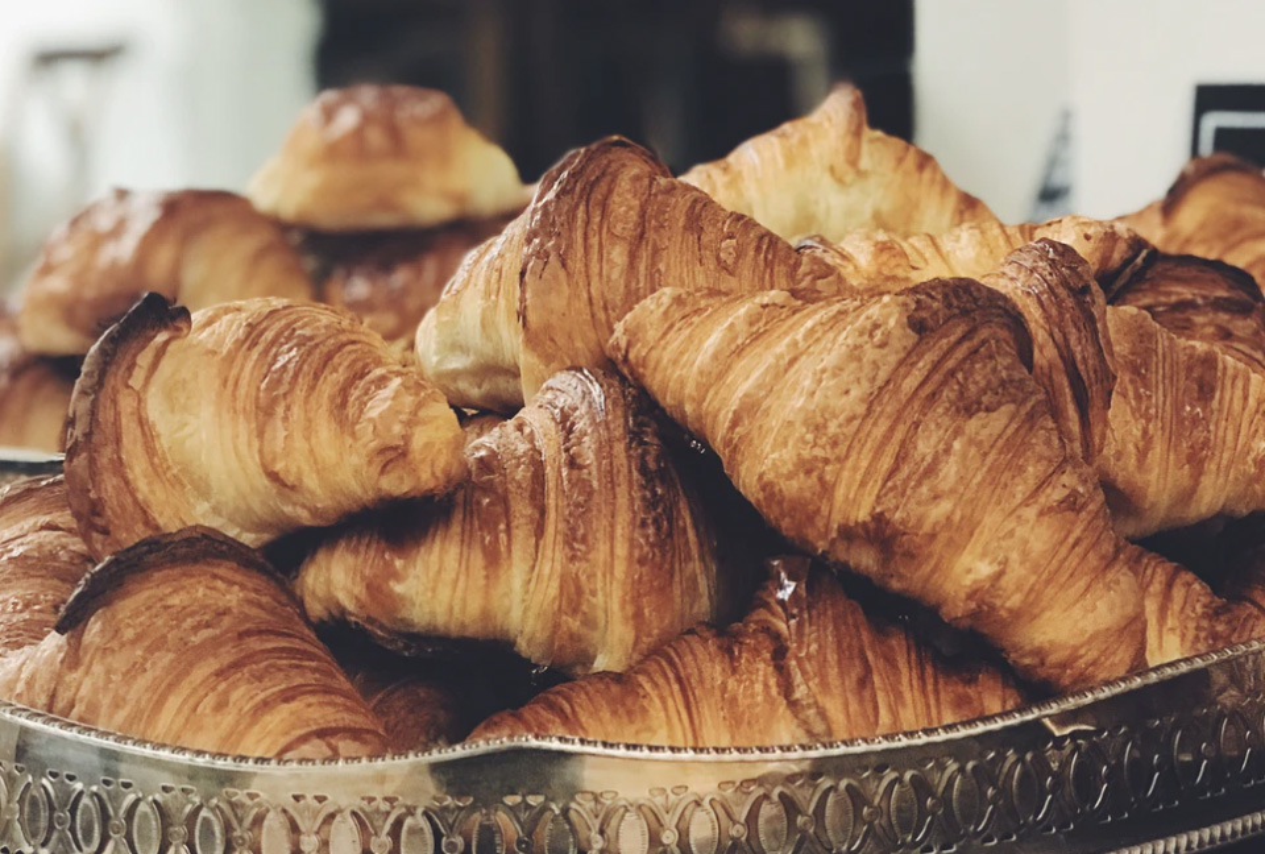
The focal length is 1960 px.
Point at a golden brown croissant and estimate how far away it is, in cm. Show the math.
Location: (771, 682)
Edge pixels: (471, 737), (1000, 674)
Span in pixels = √((1000 - 471)² + (737 - 674)²) = 533 px
Actual span ≈ 12.5 cm
Distance = focal length × actual span / span in pixels = 1960 × 12.5 / 533 = 46.0 cm
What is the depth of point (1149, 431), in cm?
51.0
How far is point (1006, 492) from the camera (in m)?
0.455
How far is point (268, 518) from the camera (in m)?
0.505
